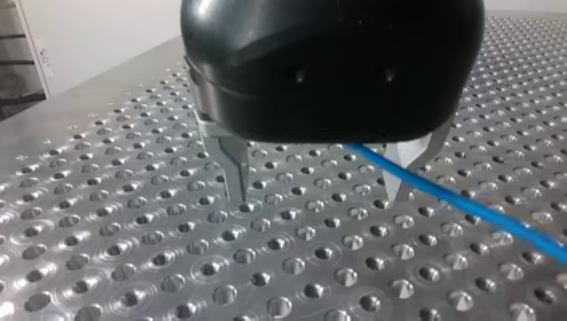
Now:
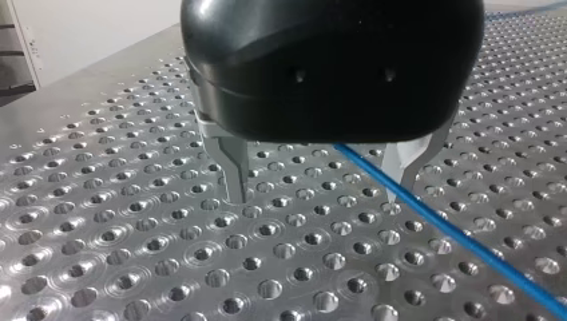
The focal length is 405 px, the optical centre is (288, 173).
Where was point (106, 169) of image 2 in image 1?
[112, 180]
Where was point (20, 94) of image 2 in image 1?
[30, 103]
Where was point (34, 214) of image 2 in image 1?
[39, 228]
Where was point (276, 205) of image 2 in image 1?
[284, 217]
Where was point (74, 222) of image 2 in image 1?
[79, 236]
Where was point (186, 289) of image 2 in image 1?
[193, 306]
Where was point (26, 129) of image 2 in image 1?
[32, 139]
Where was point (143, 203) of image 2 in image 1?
[150, 216]
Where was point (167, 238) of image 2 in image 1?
[174, 253]
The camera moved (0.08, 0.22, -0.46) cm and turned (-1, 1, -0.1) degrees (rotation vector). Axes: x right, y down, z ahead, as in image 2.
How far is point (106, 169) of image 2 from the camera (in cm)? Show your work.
Same point in image 1: (112, 180)
Lens distortion: small
With the camera's turn undone = (112, 180) rotated by (1, -1, 0.1) degrees = (104, 173)
Disparity in y = 173 - 169 = 4 px, too small to triangulate
Depth ≈ 20.7 cm
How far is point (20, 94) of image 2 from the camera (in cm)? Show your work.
Same point in image 1: (30, 103)
Lens distortion: small
With the camera's turn undone = (30, 103) rotated by (1, -1, 0.1) degrees = (19, 94)
Disparity in x = 19 - 20 = -1 px, too small to triangulate
Depth ≈ 178.0 cm
